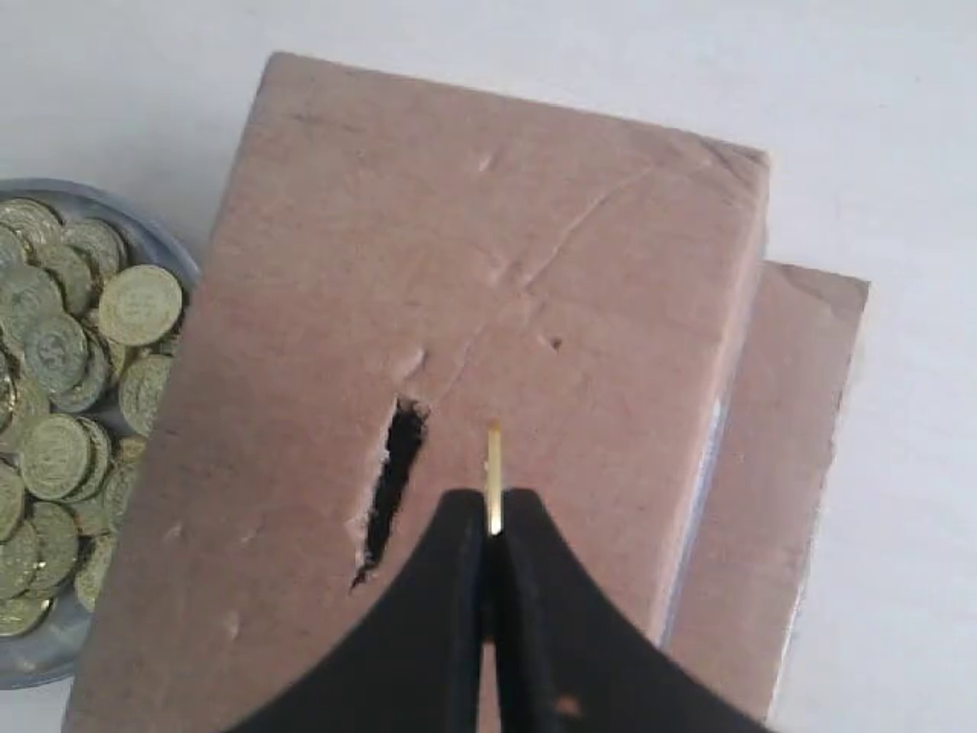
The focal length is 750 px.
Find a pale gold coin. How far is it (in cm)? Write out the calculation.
Location: (141, 304)
Opposite edges: (141, 266), (141, 345)
Size in pixels = 345 − 266 = 79 px
Actual size ≈ 3.4 cm
Depth = focal length × actual size ÷ size in pixels = 750 × 3.4 ÷ 79 = 32.3 cm
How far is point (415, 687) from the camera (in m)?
0.066
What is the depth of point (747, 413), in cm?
26.8
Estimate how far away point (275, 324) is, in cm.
19.3
